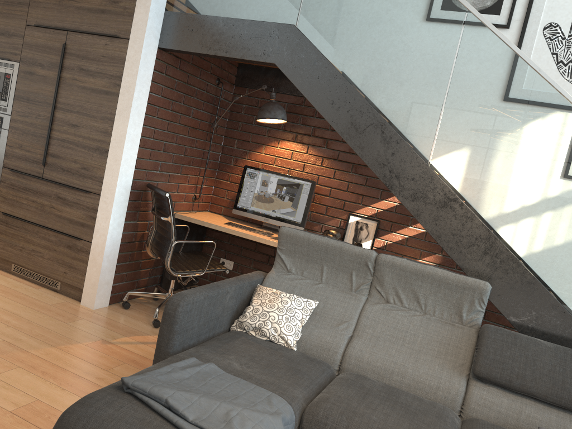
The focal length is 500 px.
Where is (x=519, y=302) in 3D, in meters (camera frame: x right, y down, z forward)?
(1.30, 0.49, 2.76)

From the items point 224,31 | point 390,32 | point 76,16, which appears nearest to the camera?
point 390,32

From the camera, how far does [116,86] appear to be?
361 cm

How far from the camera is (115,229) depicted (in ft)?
12.2

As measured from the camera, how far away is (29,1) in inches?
155

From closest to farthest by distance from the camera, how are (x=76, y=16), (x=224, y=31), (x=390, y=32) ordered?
(x=390, y=32), (x=224, y=31), (x=76, y=16)

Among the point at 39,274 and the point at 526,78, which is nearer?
the point at 526,78

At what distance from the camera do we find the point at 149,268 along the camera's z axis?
425 cm

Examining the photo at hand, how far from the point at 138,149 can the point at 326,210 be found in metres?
1.70

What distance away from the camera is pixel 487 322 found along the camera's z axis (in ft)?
12.9

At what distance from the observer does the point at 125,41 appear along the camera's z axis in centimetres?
357

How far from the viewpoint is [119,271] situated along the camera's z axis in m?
3.88

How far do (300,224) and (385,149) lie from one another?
4.82ft

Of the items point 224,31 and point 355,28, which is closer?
point 355,28

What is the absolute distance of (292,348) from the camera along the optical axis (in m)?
2.67

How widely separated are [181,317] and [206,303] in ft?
0.69

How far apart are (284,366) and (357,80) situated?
5.92ft

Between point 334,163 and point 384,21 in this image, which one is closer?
point 384,21

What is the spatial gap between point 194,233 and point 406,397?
283 cm

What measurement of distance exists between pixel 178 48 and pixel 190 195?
1.39 m

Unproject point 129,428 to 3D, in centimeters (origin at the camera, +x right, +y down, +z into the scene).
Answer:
(-52, 71, 164)

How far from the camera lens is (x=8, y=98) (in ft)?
13.2

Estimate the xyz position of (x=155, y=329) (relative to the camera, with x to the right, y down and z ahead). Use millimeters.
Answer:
(-945, 835, 3588)
